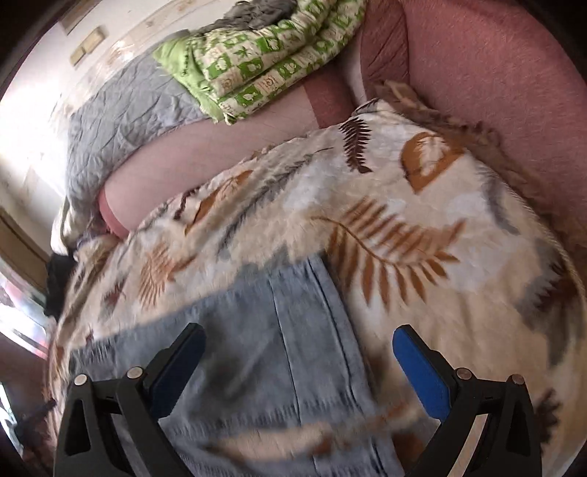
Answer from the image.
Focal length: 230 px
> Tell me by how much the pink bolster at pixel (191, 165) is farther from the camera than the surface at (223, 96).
approximately 149mm
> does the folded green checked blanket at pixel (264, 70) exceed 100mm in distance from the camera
yes
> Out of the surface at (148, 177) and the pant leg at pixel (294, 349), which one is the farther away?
the surface at (148, 177)
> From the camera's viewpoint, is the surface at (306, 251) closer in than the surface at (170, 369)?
no
